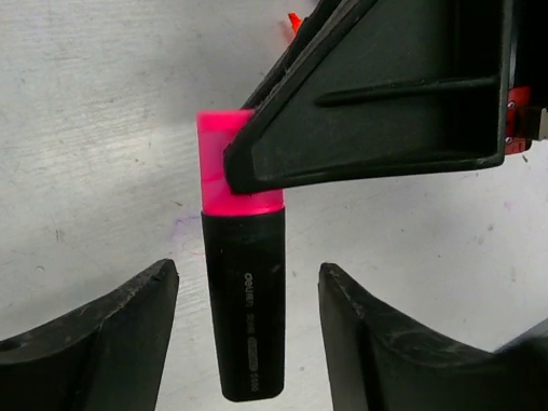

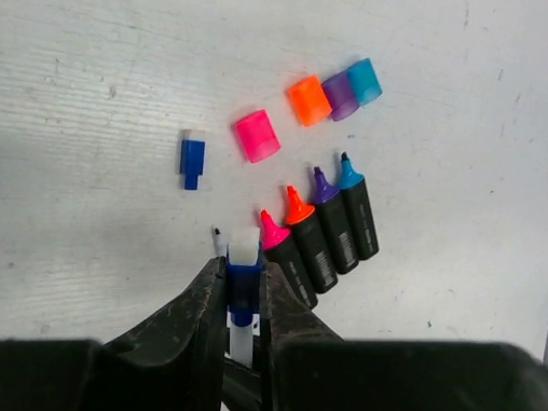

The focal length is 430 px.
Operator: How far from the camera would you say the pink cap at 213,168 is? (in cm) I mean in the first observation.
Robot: Roughly 12.9cm.
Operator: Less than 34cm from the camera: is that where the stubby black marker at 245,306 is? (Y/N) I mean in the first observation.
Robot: Y.
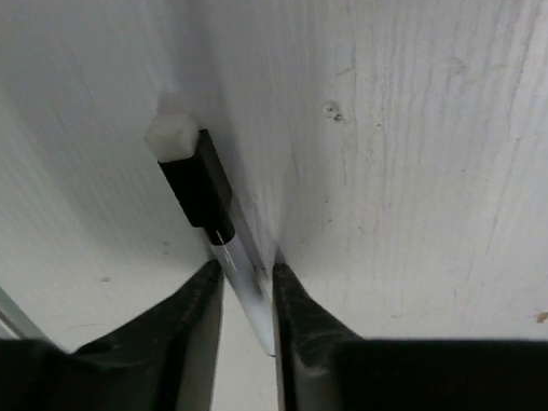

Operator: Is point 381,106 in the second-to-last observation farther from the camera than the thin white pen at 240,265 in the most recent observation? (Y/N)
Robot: Y.
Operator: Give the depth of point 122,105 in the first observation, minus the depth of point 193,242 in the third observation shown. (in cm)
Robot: 9.4cm.
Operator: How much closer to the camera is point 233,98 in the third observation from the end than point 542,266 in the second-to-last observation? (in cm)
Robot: 31.3cm.
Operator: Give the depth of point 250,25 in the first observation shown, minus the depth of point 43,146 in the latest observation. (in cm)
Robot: 14.9cm.
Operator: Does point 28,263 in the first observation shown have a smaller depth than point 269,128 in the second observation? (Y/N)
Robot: Y.
